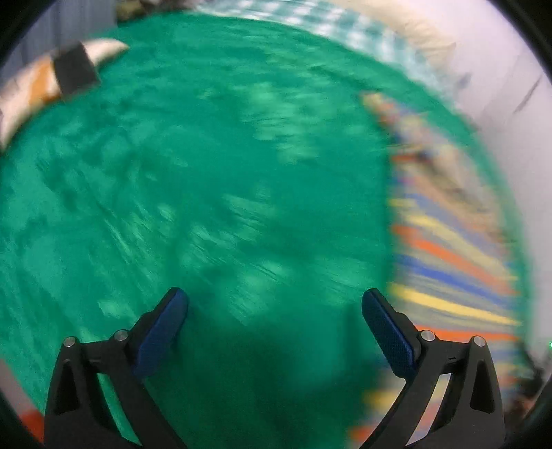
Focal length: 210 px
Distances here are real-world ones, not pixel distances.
As the crow flies, point <222, 288> to point <374, 159> is 7.2 in.
Measured from the camera, point <199, 189> is 5.1 in away.
Comparing point <374, 159> and point <384, 337>, the more distant object is point <374, 159>.
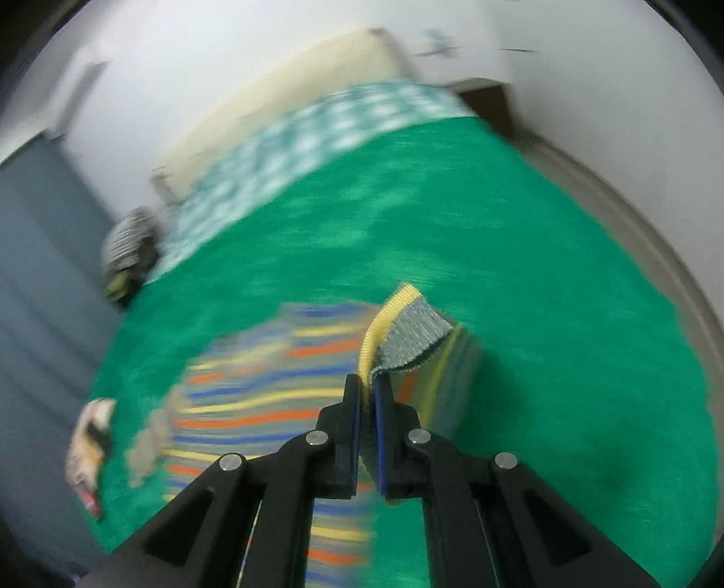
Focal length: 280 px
As the crow flies, point <195, 244> to point <305, 163> is 24.1 in.
Measured from the camera, point <535, 197> is 13.1 in away.
Comparing point <195, 244> and point <326, 391>, the more distant object is point <195, 244>.
